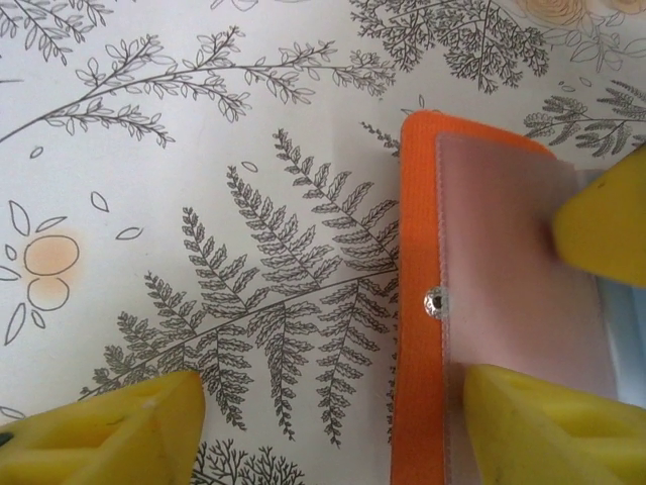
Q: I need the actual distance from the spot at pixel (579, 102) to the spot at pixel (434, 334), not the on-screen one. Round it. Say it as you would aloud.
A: Twelve centimetres
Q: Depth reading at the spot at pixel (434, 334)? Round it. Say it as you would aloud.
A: Ten centimetres
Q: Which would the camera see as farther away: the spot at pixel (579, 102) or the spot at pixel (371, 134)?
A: The spot at pixel (579, 102)
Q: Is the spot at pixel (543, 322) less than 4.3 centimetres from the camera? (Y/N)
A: N
